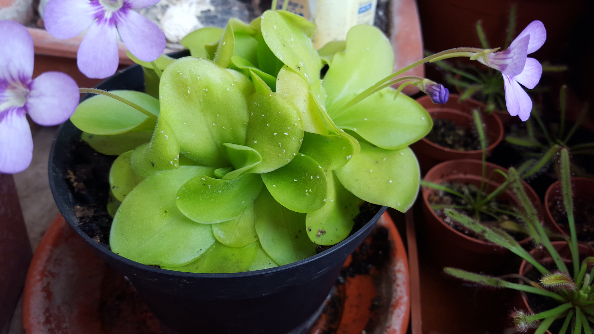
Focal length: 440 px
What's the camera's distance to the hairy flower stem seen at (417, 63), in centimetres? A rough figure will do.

13 centimetres.

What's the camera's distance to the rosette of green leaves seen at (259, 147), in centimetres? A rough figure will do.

14 centimetres.

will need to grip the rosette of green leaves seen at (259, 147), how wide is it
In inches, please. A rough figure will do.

4 inches.

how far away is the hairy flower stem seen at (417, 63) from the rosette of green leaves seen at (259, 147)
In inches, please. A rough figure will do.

2 inches.

